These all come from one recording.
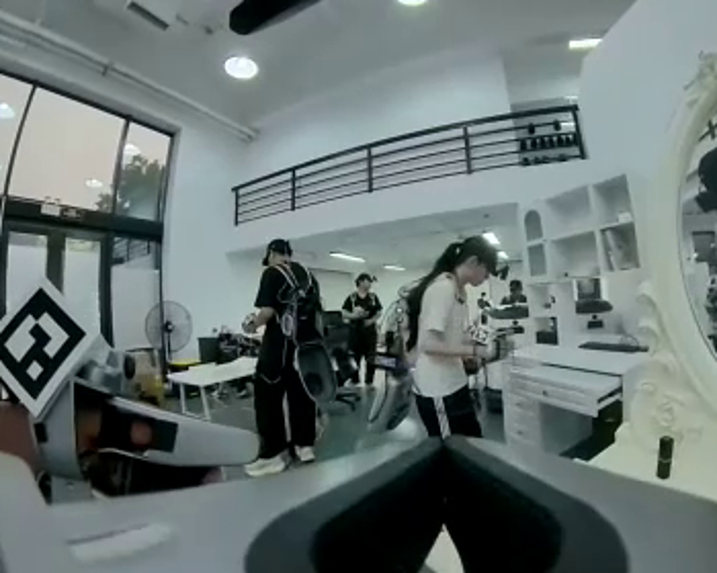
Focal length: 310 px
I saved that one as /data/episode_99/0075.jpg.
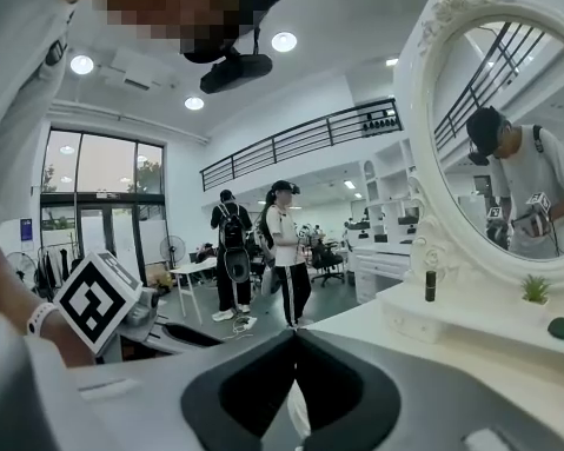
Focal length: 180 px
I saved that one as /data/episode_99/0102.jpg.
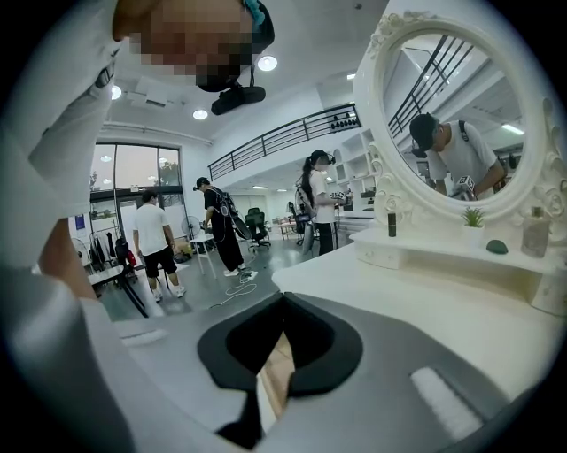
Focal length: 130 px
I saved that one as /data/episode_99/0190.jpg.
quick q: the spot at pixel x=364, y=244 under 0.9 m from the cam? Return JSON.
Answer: {"result": true}
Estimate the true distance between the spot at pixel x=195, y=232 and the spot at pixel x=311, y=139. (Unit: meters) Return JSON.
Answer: {"result_m": 5.09}
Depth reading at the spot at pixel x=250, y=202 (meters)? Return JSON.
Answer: {"result_m": 5.71}
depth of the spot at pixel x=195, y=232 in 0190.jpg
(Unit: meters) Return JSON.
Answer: {"result_m": 4.55}
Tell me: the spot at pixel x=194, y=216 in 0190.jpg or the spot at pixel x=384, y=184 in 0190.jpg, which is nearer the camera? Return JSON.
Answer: {"result": "spot at pixel x=384, y=184 in 0190.jpg"}
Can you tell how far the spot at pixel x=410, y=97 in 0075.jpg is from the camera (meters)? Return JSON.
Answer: {"result_m": 4.42}
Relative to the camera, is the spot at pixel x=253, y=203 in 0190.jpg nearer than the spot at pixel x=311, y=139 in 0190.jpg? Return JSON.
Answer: {"result": false}
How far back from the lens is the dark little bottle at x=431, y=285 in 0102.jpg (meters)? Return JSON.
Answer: {"result_m": 0.33}
